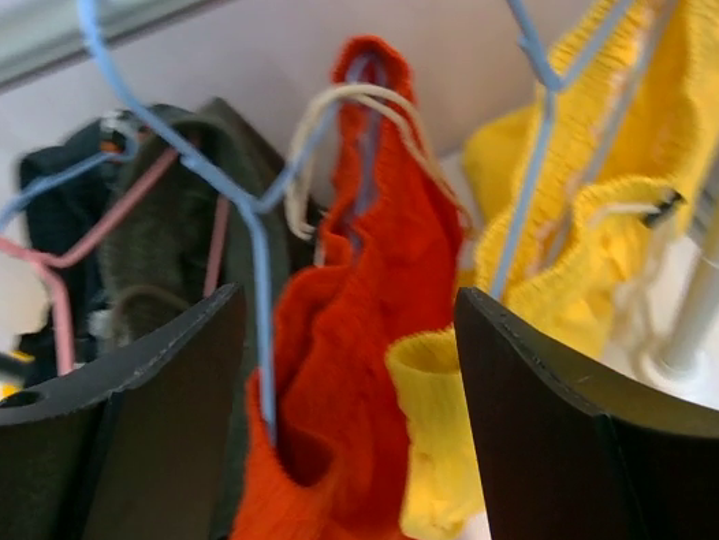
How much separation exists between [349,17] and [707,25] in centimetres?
29.9

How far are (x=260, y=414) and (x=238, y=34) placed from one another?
38.4 cm

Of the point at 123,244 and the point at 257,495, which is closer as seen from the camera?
the point at 257,495

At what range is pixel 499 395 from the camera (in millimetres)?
110

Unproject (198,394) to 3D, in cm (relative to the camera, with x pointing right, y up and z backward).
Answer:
(-3.3, -2.6, -10.8)

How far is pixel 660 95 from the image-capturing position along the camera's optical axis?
31.9cm

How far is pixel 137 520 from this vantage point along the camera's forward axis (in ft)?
0.27

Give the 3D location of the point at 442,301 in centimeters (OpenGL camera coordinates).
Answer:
(6.3, -2.4, -41.0)

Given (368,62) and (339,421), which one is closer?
(339,421)

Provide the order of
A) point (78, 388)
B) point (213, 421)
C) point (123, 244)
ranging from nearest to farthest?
point (78, 388) < point (213, 421) < point (123, 244)

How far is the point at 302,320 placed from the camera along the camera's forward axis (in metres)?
0.28

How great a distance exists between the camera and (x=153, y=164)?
0.34 meters

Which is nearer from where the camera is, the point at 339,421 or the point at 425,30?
the point at 339,421

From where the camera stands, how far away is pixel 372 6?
49.1 cm

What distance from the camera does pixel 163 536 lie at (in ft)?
0.31

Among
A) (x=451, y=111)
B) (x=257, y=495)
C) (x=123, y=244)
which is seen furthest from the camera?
(x=451, y=111)

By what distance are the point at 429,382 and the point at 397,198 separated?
143 mm

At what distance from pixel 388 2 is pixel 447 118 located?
17.5 centimetres

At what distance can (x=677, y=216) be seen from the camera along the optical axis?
32.6cm

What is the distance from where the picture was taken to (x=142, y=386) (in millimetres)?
82

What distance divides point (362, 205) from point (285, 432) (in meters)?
0.15

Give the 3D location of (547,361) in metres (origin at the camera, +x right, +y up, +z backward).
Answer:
(0.034, -0.016, -0.096)

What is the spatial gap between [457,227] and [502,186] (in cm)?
21.4
